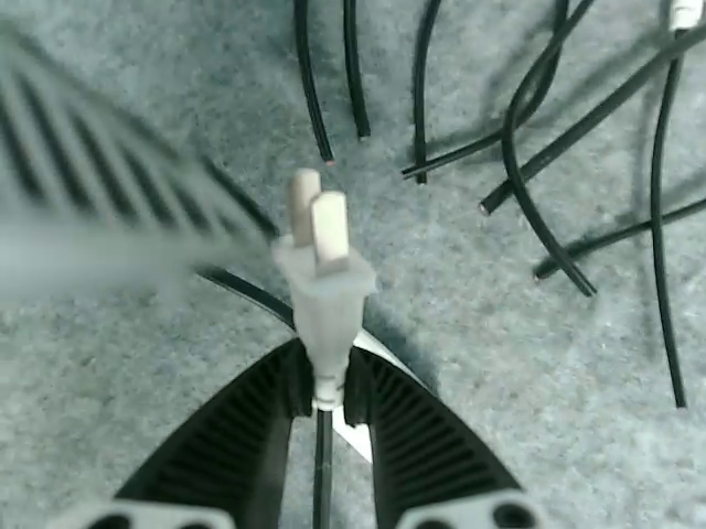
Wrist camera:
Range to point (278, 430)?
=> Approx. 0.100 m.
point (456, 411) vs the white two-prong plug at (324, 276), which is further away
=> Point (456, 411).
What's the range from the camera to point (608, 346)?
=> Approx. 0.179 m.
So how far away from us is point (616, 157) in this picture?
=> Approx. 0.179 m.
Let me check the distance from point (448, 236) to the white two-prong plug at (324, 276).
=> Approx. 0.099 m.
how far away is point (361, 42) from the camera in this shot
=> Approx. 0.173 m.
